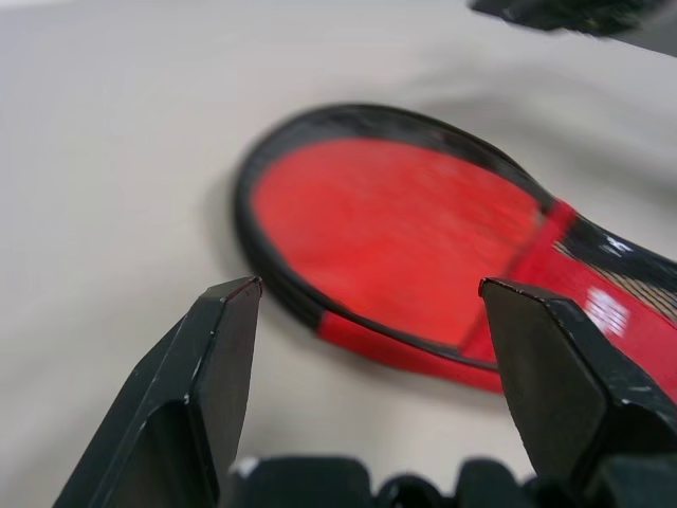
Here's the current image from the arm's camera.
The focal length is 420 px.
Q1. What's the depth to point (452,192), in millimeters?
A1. 241

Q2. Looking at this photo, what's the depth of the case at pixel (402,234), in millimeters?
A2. 209

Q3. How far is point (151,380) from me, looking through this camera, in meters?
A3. 0.064

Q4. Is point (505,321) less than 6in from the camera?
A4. Yep

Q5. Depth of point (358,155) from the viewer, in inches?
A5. 9.7

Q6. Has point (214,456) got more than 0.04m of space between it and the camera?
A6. Yep

